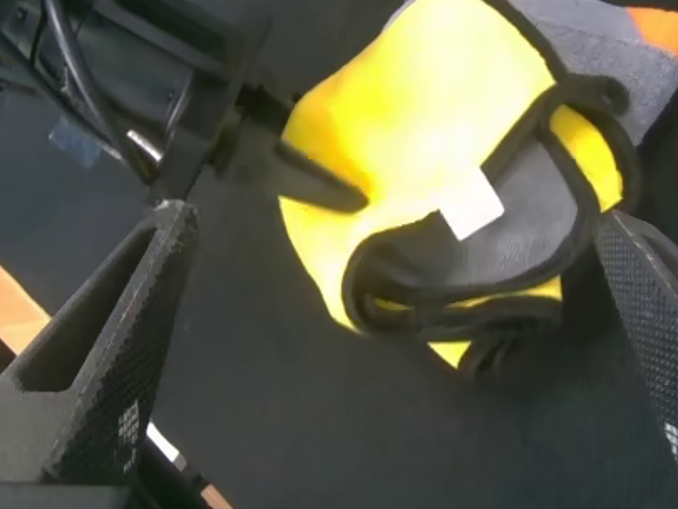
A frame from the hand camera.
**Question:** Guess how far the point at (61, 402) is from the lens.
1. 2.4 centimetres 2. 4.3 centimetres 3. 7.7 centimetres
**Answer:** 3

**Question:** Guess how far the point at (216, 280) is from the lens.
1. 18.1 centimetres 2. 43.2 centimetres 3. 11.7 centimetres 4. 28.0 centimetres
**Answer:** 2

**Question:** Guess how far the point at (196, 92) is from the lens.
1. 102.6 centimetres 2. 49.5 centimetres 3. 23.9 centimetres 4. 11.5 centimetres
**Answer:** 3

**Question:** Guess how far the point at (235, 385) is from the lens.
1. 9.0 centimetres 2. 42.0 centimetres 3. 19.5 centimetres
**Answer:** 2

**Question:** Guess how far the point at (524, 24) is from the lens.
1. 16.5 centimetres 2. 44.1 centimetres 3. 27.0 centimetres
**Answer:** 3

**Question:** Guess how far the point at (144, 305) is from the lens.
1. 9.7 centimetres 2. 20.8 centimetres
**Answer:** 1

